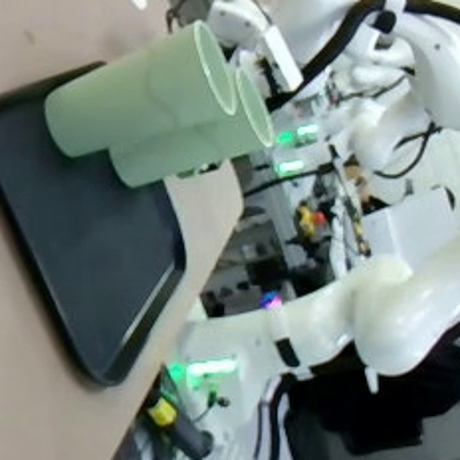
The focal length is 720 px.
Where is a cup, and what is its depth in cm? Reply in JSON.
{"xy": [175, 84], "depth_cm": 59.1}
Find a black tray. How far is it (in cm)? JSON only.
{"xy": [100, 238], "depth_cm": 68.6}
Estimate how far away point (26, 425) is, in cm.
49.9
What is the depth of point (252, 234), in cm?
288.5
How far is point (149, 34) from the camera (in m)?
1.027
